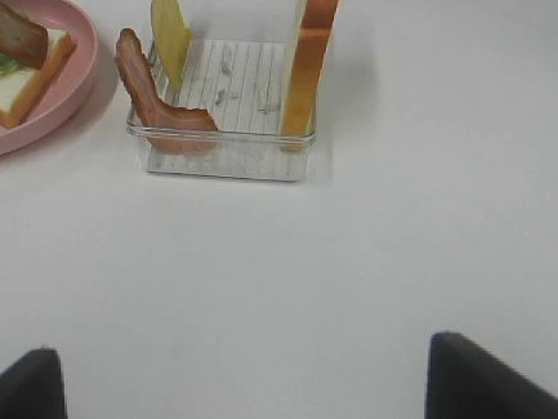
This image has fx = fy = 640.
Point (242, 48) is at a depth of 0.581 metres.
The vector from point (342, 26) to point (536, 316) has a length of 0.322 metres.
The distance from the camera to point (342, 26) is 0.606 metres.
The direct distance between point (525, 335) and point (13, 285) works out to 0.322 metres.
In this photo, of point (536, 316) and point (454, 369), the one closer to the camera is point (454, 369).
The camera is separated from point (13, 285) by 0.410 metres.
